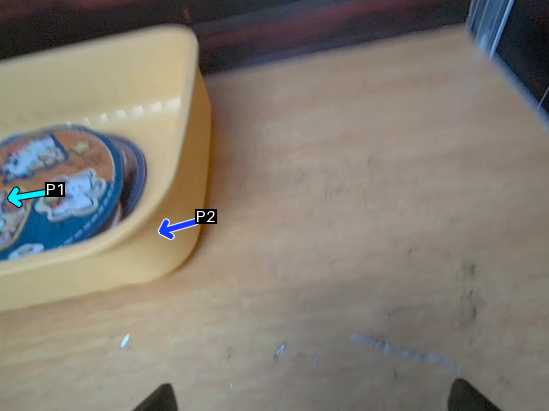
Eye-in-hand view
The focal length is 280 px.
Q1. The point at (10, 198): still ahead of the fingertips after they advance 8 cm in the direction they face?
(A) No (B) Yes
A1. B

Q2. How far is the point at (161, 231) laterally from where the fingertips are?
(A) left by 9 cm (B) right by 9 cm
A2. A

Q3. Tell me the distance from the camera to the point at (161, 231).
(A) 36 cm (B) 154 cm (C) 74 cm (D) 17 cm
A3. D

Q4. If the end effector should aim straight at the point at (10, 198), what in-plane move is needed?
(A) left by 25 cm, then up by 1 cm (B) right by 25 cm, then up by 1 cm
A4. A

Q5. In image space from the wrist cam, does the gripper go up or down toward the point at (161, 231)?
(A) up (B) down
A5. A

